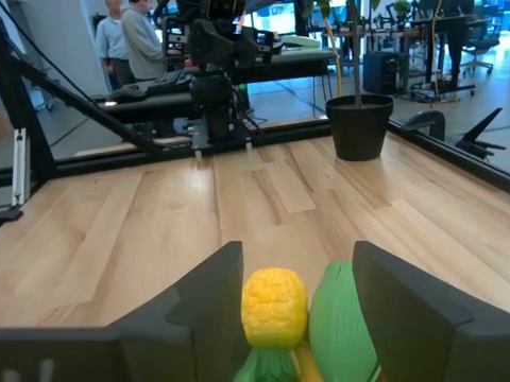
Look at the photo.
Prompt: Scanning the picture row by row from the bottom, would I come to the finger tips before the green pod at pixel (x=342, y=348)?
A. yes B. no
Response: B

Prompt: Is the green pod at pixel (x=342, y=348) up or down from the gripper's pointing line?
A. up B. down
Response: B

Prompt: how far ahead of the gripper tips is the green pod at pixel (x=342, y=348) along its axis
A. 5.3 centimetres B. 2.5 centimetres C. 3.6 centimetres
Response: A

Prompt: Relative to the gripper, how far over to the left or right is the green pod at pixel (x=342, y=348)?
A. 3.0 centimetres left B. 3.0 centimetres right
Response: B

